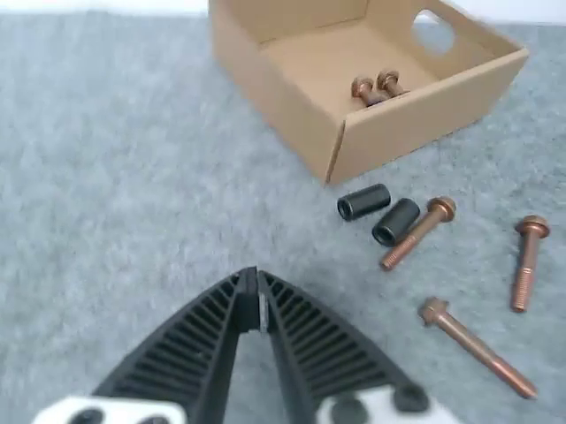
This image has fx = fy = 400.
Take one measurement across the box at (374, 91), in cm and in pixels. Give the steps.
True span ≈ 21.9 cm
Edge pixels: (243, 91), (502, 91)
Span in the image = 502 - 243 = 259 px
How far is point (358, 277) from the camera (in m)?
0.26
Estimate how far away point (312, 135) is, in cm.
28.0
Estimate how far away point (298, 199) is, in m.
0.29
